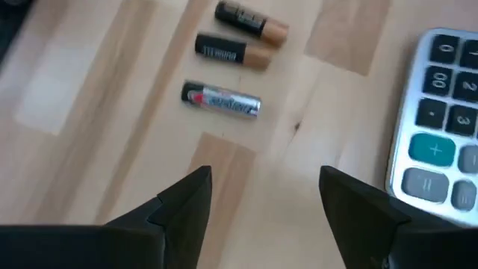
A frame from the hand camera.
[request] Homework: in the wrist camera image, how far above or below the gripper axis is the copper-topped battery at (236, 15), in meters?
[reply] 0.074 up
[request] Operator check: the calculator at (432, 172) left or right of TCP?
[reply] right
[request] Left or right of the claw is the copper-topped battery at (236, 15)?
[reply] left
[request] With 0.052 meters more along my pointing direction, would I still be short of the calculator at (432, 172)? Answer yes or no.
[reply] No
[request] what's the forward distance to the copper-topped battery at (236, 15) from the fingertips along the tool axis
I need it in meters. Just the number.
[reply] 0.078
